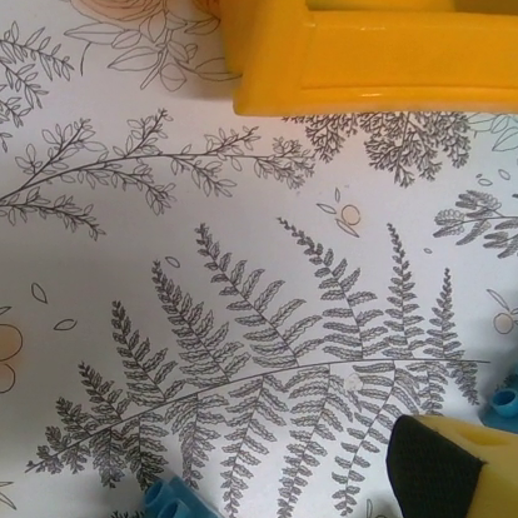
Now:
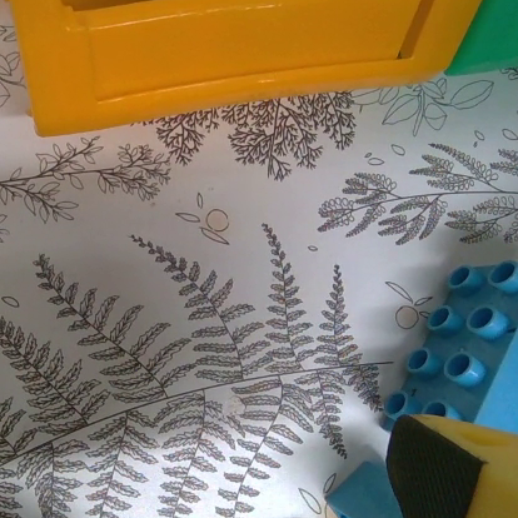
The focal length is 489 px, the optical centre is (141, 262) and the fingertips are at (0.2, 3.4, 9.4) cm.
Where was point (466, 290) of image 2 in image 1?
out of view
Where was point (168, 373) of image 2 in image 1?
[300, 345]
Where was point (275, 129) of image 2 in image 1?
[403, 142]
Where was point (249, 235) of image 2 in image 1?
[376, 232]
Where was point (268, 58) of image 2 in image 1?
[435, 74]
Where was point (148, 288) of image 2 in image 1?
[289, 266]
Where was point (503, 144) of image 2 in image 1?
out of view
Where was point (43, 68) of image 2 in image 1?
[272, 53]
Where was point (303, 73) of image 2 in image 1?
[456, 91]
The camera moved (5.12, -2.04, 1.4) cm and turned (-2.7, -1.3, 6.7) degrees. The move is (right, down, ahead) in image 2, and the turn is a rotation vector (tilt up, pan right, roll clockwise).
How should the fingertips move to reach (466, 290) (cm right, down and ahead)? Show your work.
Same point in image 1: out of view, so can't triangulate
Estimated depth ≈ 15.7 cm
Right of the camera ≈ 10.6 cm
Down from the camera ≈ 0.9 cm
From the fingertips = (right, down, depth) - fingertips = (10.6, 0.9, 15.7) - (0.2, 3.4, 9.4) = (10.4, -2.5, 6.3) cm
Would the fingertips close on that exact spot? no
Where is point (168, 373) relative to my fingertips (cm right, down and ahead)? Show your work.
Same point in image 1: (300, 345)
Lens distortion: small
Without the rotation = (300, 345) rotated by (2.7, 1.3, -6.7) degrees = (319, 302)
Parallax in x = 319 - 168 = 151 px
Pixels from centre = 319 - 141 = 178 px
Depth = (focal length · move right - pixels from centre · move ahead) / parallax = (489 · 5.12 - 178 · 1.4) / 151 = (2503.68 - 249.2) / 151 = 2254.48 / 151 = 14.9 cm
Right of the camera = (x - centre x) · depth / focal length = (168 - 141) · 14.9 / 489 = 0.8 cm
Down from the camera = (y - centre y) · depth / focal length = (373 - 262) · 14.9 / 489 = 3.4 cm
From the fingertips = (right, down, depth) - fingertips = (0.8, 3.4, 14.9) - (0.2, 3.4, 9.4) = (0.6, 0.0, 5.5) cm
Would the fingertips close on that exact spot? no
